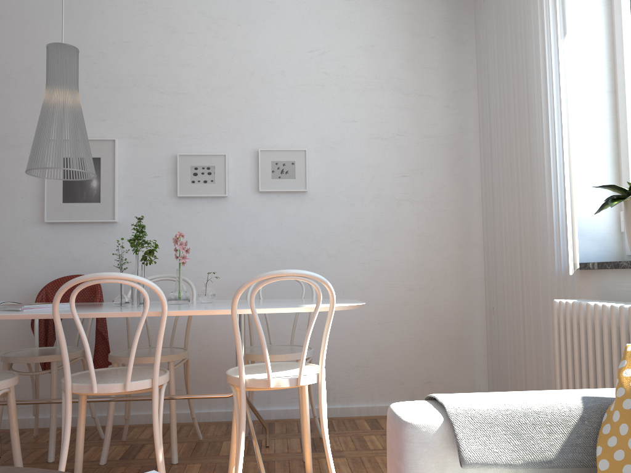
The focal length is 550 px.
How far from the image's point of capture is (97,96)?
3.48 meters

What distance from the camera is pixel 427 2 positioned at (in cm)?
368

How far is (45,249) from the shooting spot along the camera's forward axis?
3.40 meters

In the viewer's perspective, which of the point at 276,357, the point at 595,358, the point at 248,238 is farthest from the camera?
the point at 248,238

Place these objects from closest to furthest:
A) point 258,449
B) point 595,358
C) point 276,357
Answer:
point 595,358 < point 258,449 < point 276,357

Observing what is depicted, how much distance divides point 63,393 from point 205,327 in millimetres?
1425

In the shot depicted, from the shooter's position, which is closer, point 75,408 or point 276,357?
point 276,357

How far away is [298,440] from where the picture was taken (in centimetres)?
299

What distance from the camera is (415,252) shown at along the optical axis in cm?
358

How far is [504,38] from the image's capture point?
3.09 meters

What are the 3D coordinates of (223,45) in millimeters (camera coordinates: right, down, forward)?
(-600, -1304, 3557)

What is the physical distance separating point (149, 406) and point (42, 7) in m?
2.62

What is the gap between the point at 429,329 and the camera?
11.7 ft

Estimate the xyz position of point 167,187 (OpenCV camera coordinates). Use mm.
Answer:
(-940, -373, 3479)

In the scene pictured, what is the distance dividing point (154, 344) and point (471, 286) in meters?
2.07

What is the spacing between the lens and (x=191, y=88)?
11.6 feet

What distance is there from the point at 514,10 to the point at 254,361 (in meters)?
2.36

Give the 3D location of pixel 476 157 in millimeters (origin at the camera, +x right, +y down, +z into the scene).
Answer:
(1075, -592, 3645)

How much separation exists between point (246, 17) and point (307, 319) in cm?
201

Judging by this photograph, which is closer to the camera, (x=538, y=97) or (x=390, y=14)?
(x=538, y=97)

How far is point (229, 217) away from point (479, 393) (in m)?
2.47

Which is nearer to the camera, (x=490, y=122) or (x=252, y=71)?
(x=490, y=122)

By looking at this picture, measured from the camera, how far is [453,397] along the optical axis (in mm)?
1225
